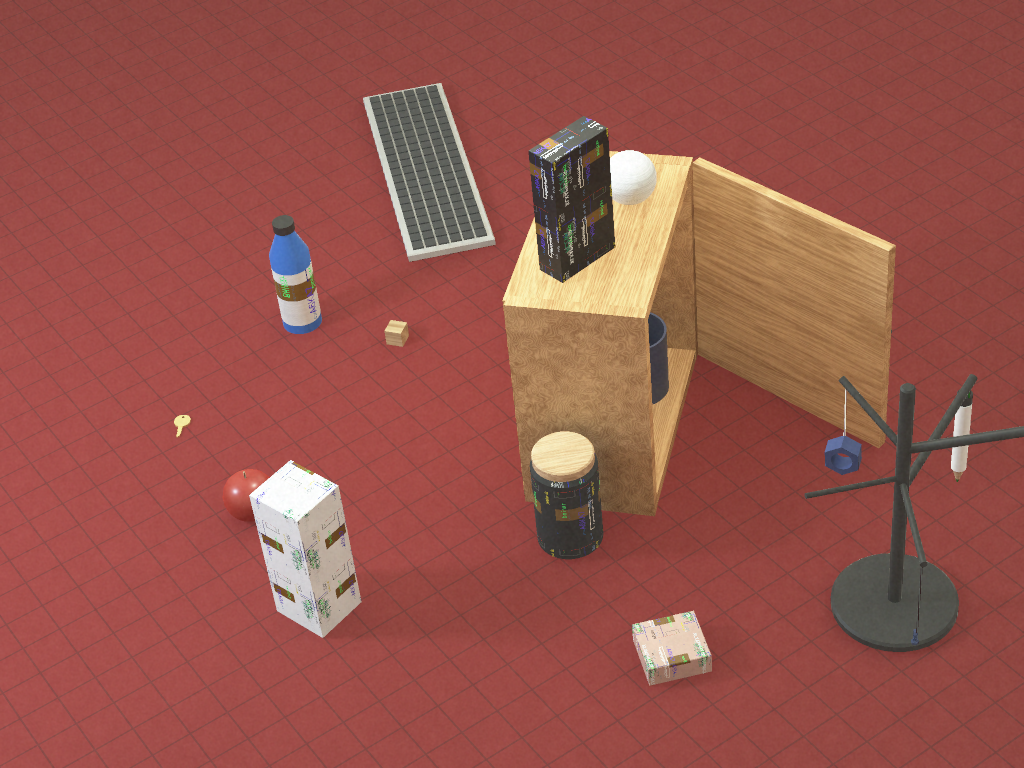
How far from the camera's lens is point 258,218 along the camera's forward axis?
307.5 cm

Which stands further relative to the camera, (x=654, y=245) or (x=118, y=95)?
(x=118, y=95)

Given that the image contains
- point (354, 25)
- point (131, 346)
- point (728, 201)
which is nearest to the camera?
point (728, 201)

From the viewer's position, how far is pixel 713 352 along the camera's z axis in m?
2.725

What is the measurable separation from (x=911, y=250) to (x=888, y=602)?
68.8cm

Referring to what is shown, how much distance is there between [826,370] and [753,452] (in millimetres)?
142

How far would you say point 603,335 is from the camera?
2353 millimetres

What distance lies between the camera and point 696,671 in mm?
2336

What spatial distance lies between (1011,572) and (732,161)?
2.989 ft

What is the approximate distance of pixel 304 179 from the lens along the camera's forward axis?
3.141m

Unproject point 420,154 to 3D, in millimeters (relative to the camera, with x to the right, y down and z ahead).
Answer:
(-142, -356, 3135)

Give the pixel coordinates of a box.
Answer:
(572,198)

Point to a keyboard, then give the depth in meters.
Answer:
(427, 173), 3.096 meters

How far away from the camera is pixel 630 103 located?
126.81 inches

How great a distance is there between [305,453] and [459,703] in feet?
1.595

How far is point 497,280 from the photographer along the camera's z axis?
2.914 metres

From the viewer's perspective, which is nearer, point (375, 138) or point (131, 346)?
point (131, 346)

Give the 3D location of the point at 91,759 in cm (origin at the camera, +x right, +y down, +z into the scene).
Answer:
(-48.4, 43.2, 232.2)

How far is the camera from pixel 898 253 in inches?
113.53
